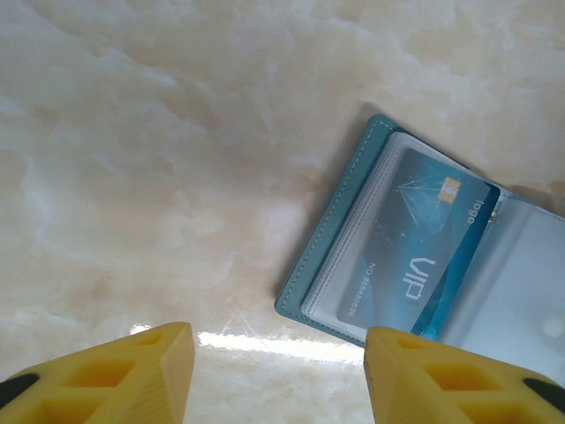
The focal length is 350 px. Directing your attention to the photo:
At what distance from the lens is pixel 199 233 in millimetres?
166

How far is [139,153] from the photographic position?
158mm

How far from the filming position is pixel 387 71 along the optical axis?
164 mm

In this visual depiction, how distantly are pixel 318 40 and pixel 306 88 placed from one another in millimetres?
22

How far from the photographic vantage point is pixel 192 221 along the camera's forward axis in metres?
0.165

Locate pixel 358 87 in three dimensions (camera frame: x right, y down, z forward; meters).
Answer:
(0.039, -0.060, 0.163)

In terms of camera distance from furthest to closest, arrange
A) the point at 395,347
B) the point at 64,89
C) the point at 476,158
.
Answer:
the point at 476,158, the point at 64,89, the point at 395,347

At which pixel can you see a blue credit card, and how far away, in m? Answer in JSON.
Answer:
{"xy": [425, 247], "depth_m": 0.162}

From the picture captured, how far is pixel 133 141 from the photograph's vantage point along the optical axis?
157mm

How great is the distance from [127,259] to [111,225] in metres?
0.017

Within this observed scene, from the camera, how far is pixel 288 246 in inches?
6.71

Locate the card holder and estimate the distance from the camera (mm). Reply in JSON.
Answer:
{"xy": [328, 221], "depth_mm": 160}

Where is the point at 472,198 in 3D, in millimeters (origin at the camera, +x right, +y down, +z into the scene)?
(92, -8, 162)

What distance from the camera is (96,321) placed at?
16.7 cm

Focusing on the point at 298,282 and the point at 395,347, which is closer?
the point at 395,347

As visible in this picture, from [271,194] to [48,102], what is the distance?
0.107 metres

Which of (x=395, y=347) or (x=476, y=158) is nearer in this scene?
(x=395, y=347)

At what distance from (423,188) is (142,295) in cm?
14.2

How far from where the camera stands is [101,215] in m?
0.160
